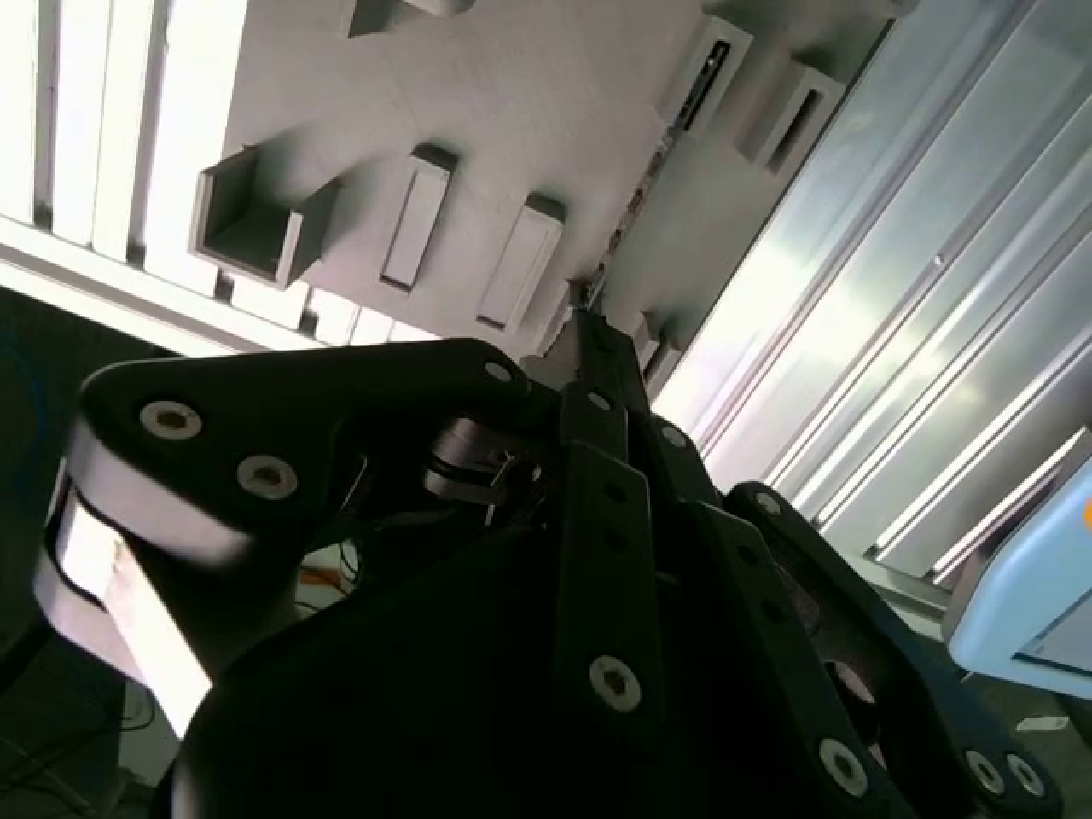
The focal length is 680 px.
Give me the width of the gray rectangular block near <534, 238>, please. ~1.8 centimetres
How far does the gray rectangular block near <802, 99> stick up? ~2.8 centimetres
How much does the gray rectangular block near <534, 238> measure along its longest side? ~5.7 centimetres
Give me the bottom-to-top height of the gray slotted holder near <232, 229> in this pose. ~3.6 centimetres
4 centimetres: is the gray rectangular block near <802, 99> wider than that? no
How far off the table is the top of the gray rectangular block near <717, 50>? ~2.8 centimetres
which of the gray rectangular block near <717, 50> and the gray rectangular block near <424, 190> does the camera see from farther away the gray rectangular block near <424, 190>
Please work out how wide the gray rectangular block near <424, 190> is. ~1.6 centimetres
